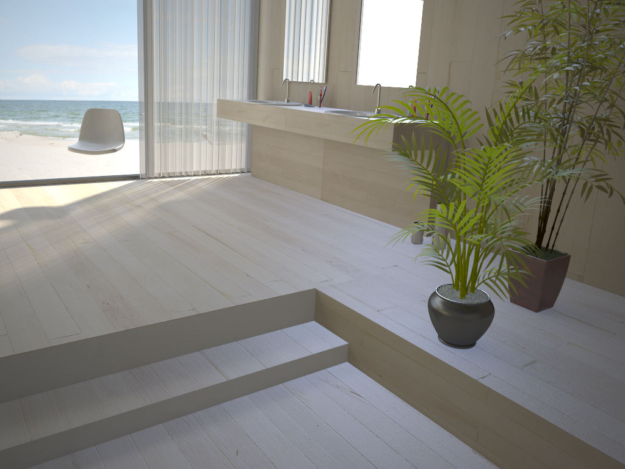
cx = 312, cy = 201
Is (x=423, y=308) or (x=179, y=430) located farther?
(x=423, y=308)

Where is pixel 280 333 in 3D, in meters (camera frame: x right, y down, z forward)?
(-0.15, 0.62, 2.55)

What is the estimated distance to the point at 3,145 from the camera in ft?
43.9

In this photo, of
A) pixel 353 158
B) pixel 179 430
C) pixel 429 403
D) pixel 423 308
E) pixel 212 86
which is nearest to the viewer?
pixel 179 430

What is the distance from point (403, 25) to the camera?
387 centimetres

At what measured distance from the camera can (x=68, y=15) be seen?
13424 mm

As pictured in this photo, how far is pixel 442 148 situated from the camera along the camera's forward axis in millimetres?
3589

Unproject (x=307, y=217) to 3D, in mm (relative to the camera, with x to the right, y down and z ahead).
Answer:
(-39, 116, 4018)

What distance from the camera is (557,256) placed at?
2483 mm

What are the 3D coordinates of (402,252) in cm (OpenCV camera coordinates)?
(55, 31, 331)

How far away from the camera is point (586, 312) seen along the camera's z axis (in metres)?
2.56

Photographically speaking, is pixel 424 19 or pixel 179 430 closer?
pixel 179 430

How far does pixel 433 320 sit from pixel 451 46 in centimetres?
209

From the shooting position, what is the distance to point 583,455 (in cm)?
161

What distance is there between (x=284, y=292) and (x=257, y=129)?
120 inches

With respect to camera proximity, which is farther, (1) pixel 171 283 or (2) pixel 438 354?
(1) pixel 171 283

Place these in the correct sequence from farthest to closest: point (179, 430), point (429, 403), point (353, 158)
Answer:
point (353, 158), point (429, 403), point (179, 430)

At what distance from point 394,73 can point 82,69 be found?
12.0 meters

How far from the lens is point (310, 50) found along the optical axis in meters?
4.74

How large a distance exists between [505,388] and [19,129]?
46.9 feet

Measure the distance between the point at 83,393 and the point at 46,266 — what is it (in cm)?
99

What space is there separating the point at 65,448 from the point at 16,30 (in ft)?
45.1

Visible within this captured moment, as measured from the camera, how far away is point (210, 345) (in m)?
2.37
